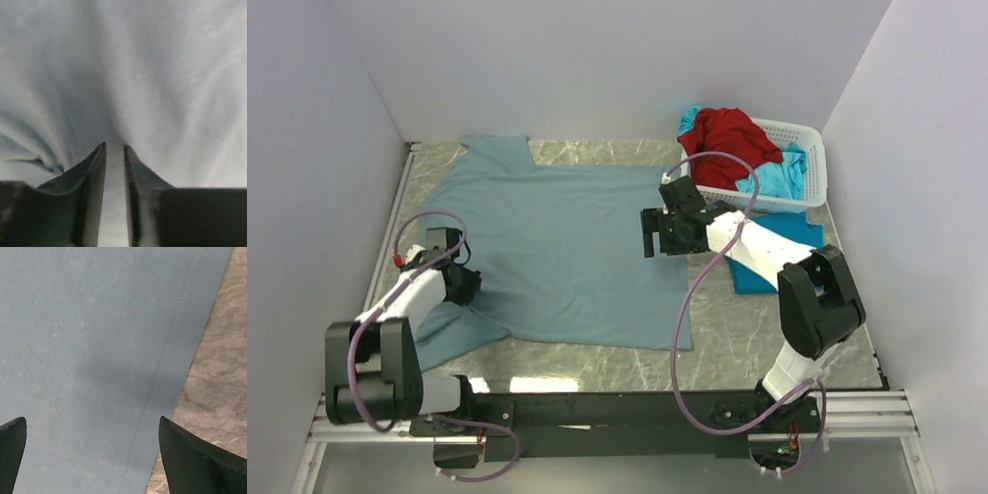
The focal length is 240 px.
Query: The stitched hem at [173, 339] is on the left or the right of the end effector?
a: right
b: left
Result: a
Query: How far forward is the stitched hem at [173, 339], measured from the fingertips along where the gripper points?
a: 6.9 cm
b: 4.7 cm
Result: a
